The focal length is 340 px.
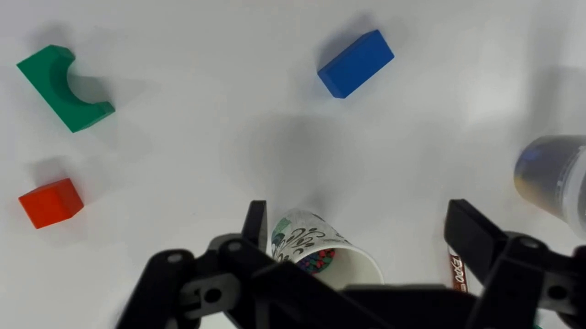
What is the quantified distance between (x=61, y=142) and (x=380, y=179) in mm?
310

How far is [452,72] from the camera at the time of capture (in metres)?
0.35

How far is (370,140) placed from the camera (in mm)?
352

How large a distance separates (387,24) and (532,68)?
0.18 metres

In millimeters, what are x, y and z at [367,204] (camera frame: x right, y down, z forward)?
(79, 42, 370)

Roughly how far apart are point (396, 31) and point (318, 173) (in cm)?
16.0

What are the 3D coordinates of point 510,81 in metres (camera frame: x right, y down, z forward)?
(0.234, -0.094, 0.365)

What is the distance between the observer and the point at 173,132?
0.31m

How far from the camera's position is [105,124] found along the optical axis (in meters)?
0.30

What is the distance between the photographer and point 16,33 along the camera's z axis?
27.2cm

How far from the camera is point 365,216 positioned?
0.37 metres

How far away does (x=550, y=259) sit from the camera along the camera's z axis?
0.11 metres

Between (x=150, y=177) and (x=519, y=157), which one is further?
(x=519, y=157)

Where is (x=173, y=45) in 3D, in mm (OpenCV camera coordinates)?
(-108, -107, 296)

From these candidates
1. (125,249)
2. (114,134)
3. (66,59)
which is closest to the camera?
(66,59)

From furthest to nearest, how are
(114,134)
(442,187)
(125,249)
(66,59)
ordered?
(442,187)
(125,249)
(114,134)
(66,59)

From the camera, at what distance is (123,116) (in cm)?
30.3

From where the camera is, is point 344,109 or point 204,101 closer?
point 204,101

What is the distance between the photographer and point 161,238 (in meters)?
0.34

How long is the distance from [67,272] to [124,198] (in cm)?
9.5

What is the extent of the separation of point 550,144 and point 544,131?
41 millimetres

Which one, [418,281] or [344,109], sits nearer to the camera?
[344,109]

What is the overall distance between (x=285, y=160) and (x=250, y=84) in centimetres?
8.2
